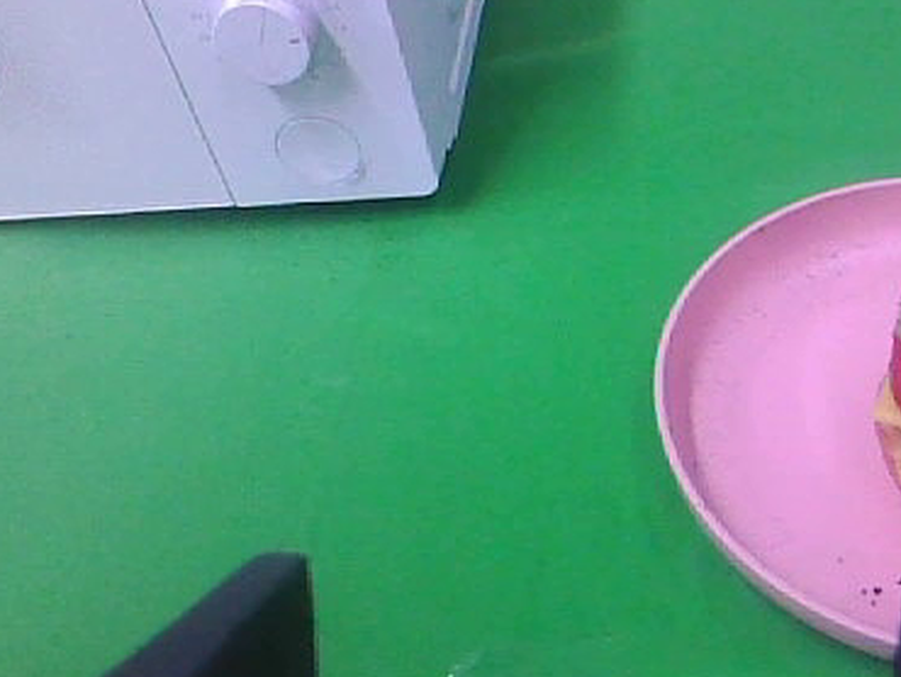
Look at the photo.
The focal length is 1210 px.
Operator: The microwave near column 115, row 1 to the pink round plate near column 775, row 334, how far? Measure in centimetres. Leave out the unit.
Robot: 27.9
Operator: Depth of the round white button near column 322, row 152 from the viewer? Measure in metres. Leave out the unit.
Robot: 0.509
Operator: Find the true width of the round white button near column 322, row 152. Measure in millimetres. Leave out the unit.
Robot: 34
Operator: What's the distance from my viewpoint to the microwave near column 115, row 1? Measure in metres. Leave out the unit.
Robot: 0.461
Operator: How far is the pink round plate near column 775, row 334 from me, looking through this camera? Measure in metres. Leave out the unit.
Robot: 0.464
